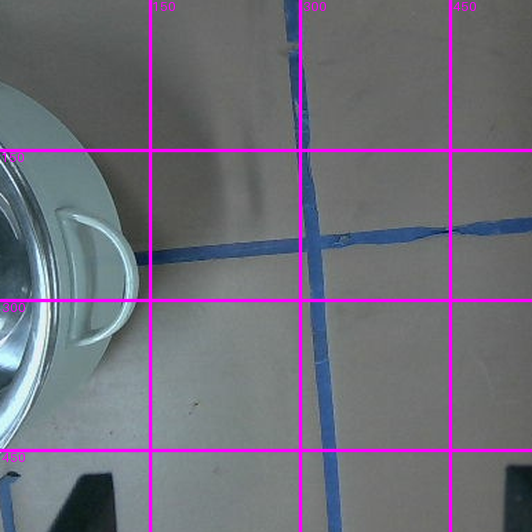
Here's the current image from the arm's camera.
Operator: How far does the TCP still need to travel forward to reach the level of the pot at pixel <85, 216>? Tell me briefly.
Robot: The pot at pixel <85, 216> is 176 mm ahead.
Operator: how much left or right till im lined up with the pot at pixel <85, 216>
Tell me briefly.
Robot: Close to 102 mm left.
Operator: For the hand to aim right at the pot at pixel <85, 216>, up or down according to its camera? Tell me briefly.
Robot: Move up in the image.
